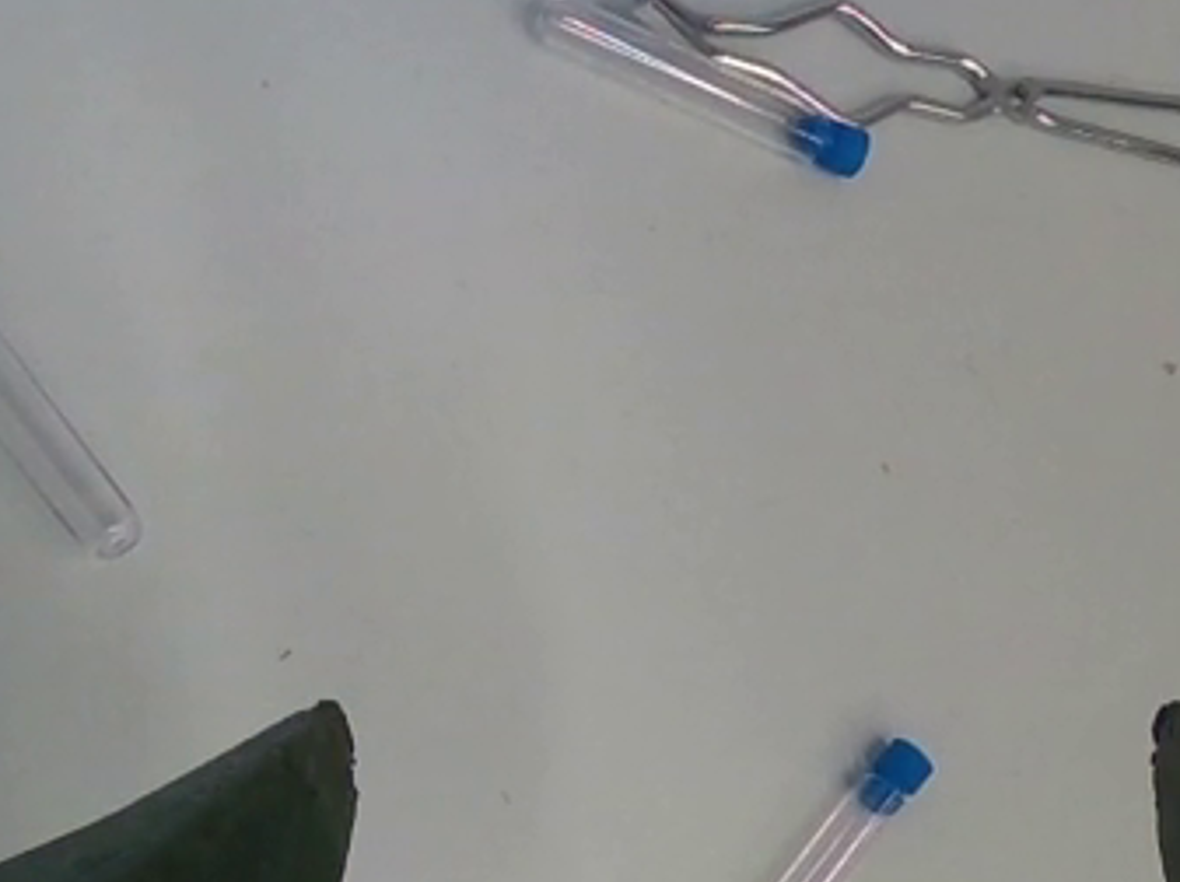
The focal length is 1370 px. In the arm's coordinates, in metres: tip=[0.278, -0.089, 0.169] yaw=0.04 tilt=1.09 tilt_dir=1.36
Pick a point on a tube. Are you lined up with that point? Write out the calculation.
Tube: at (702, 82)
Where the gripper would land if it went straight down: (443, 772)
Gap right in the image ≈ 0.059 m
Gap up in the image ≈ 0.170 m
Image right, in the arm's axes = (cos(yaw), sin(yaw)) = (cos(0.04), sin(0.04)) = (0.999, 0.040)
Image up, in the arm's axes = (-sin(yaw), cos(yaw)) = (-0.040, 0.999)
Move = gap right · image right + gap up · image up = 0.059 · (0.999, 0.040) + 0.170 · (-0.040, 0.999) = (0.052, 0.172) m
Goal = tip + move = (0.278, -0.089) + (0.052, 0.172) = (0.330, 0.083) m
Distance to move = √(0.052² + 0.172²) = 0.180 m
Lined up (within 0.02 m)? 0.180 ≥ 0.02, so no
